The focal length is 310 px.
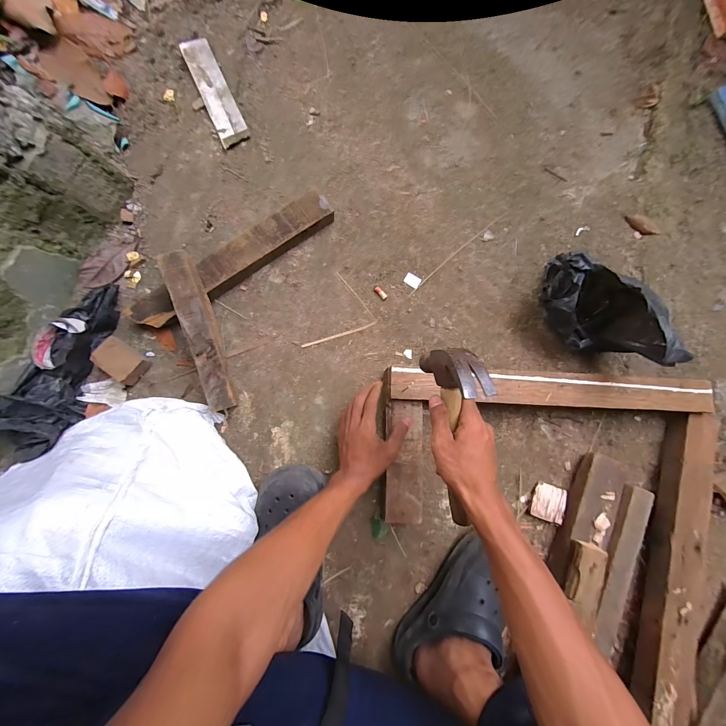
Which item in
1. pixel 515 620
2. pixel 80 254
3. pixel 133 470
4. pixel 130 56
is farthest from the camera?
pixel 130 56

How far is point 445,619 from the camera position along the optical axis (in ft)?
1.509

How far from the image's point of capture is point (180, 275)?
48.3cm

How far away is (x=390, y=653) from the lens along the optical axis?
0.518 metres

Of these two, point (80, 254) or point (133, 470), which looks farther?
point (80, 254)

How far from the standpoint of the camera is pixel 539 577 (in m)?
0.285

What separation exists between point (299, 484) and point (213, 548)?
13.8cm

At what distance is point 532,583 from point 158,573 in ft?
1.397

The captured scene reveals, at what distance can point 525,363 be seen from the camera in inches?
23.46

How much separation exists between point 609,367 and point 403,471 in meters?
0.447

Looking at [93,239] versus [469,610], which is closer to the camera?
[469,610]

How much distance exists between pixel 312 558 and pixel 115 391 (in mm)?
464

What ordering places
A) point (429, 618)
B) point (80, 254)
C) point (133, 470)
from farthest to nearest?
1. point (80, 254)
2. point (429, 618)
3. point (133, 470)

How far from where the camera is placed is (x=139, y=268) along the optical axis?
58.2cm

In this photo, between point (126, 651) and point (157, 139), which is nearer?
point (126, 651)

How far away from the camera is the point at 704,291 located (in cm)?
62.4

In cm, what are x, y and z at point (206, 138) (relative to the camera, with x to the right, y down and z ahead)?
(-30.6, -44.0, 61.3)

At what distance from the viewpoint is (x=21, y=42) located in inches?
22.92

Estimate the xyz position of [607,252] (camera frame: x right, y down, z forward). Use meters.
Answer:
(0.478, -0.216, 0.614)

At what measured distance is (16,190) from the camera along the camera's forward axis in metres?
0.447

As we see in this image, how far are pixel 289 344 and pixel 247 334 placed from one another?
80 mm

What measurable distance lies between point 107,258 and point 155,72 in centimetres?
39.8

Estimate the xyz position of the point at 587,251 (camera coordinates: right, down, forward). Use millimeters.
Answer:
(439, -219, 614)
